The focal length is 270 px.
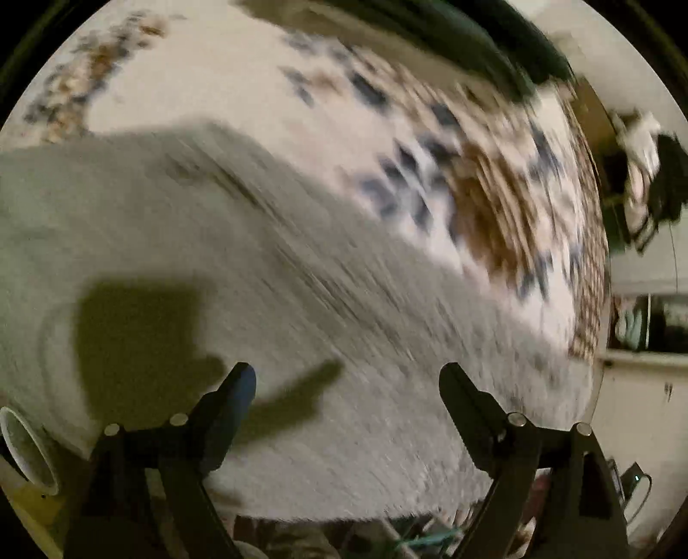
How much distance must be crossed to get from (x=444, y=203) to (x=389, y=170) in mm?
57

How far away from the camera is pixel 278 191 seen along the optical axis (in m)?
0.161

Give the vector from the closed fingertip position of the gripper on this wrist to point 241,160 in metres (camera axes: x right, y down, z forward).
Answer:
(-0.072, -0.124, 0.022)

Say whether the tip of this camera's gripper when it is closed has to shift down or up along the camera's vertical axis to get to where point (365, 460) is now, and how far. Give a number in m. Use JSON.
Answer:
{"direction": "down", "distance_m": 0.093}

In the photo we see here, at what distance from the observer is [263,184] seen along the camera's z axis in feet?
0.517

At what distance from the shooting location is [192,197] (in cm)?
14.0

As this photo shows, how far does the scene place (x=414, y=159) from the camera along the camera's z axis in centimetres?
19.7

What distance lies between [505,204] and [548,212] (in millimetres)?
110

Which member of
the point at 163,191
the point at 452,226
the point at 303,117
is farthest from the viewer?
the point at 452,226

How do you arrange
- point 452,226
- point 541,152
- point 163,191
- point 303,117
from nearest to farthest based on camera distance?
point 163,191
point 303,117
point 452,226
point 541,152

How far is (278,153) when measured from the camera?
16.1 centimetres

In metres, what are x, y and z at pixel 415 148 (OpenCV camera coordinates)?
(0.060, -0.124, 0.198)

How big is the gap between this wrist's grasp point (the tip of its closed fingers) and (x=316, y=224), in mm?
89

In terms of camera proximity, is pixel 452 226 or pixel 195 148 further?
pixel 452 226

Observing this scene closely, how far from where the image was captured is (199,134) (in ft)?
0.466

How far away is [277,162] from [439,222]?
13.6 cm

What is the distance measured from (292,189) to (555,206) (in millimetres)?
358

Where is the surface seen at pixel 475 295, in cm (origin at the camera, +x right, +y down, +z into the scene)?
(11.4, 0.4, 21.4)

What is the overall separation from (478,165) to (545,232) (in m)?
0.138

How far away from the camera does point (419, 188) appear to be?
19.9 cm

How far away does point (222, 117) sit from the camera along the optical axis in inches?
5.77

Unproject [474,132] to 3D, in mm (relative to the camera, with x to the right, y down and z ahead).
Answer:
(142, -175, 227)

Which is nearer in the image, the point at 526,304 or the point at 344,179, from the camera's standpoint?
the point at 344,179

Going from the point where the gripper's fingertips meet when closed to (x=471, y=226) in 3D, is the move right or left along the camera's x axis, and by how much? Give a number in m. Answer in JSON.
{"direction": "right", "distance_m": 0.114}

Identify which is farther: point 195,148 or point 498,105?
point 498,105

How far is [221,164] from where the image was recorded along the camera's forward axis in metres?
0.148

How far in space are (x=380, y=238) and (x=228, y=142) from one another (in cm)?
13.0
